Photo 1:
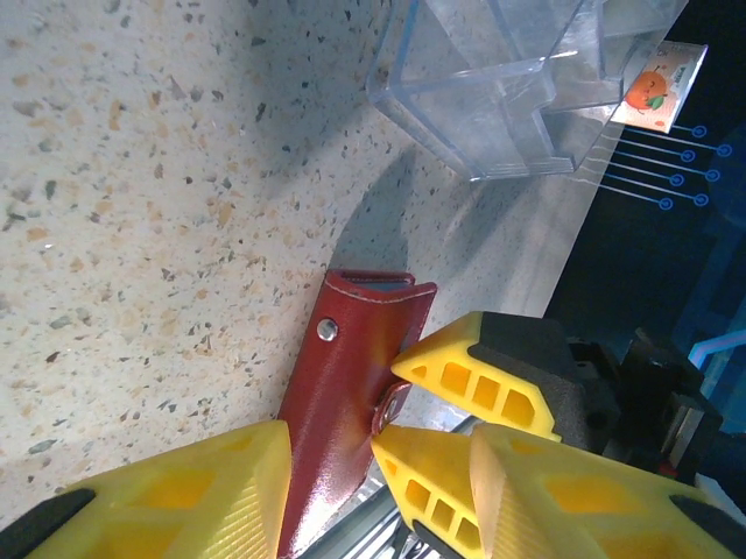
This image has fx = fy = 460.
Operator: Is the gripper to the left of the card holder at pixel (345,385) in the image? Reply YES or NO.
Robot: NO
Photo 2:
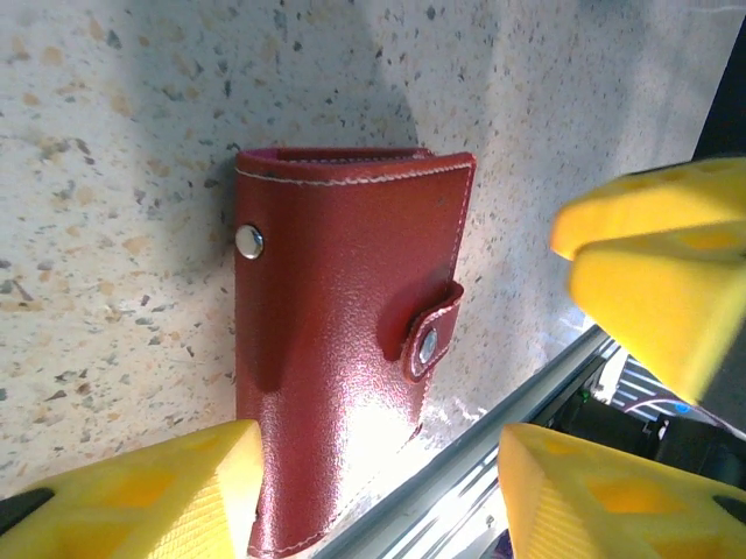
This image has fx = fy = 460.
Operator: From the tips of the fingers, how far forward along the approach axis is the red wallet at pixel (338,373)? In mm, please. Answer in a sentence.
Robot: The along-axis distance from the fingertips to the red wallet at pixel (338,373) works out to 17 mm.
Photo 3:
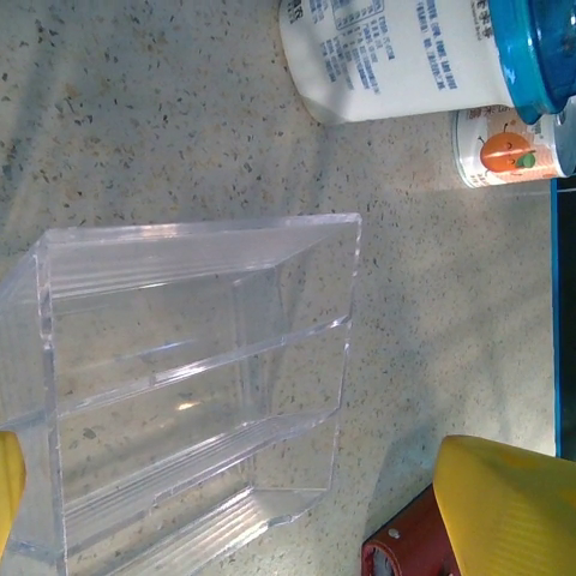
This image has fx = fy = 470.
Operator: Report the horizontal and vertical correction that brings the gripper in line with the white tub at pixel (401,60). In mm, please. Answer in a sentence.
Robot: The lateral and vertical move bringing the gripper in line with the white tub at pixel (401,60) is 65 mm right and 70 mm up.
